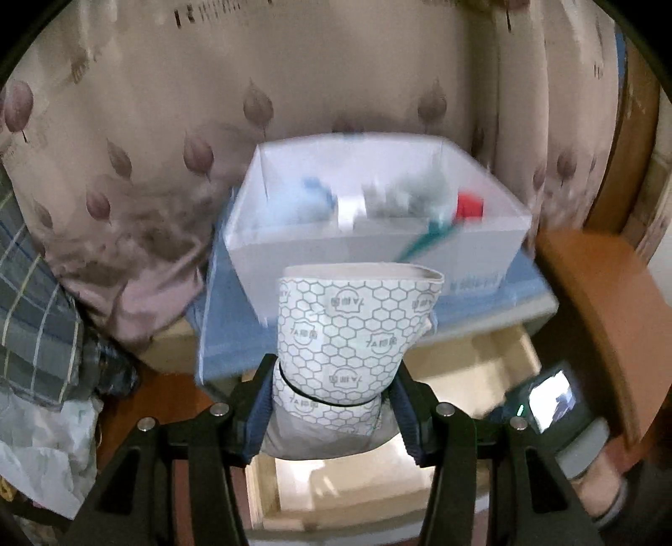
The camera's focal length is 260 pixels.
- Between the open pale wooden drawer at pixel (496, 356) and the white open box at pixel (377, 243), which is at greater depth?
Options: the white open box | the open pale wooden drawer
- the open pale wooden drawer
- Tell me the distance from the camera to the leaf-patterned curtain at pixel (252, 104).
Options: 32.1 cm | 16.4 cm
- 32.1 cm
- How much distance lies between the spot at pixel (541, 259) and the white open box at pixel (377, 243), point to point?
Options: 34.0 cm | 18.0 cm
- 34.0 cm
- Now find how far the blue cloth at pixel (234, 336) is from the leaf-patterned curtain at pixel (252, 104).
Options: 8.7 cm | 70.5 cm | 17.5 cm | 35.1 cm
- 35.1 cm
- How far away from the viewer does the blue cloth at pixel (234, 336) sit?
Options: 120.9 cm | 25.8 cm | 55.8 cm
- 25.8 cm
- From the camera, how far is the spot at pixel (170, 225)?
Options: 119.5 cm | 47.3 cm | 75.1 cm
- 47.3 cm
